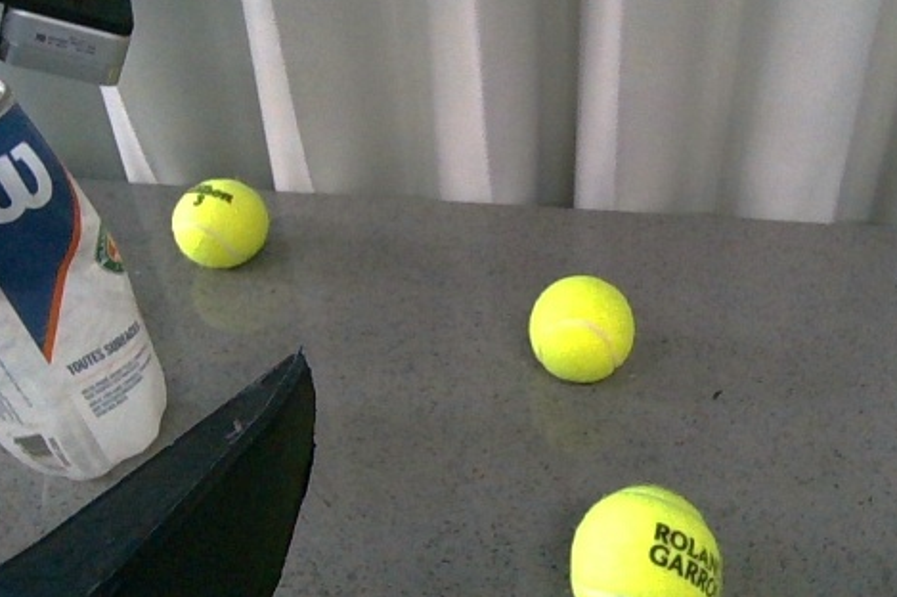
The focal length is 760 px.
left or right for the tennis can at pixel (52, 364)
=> Left.
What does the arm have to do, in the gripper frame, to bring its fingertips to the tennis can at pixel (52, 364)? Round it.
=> Left: 10 inches; down: 7 inches; forward: 8 inches.
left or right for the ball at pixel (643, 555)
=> Right.
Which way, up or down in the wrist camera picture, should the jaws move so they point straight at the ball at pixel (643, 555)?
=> Down.
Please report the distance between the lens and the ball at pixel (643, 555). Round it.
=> ~13 inches.
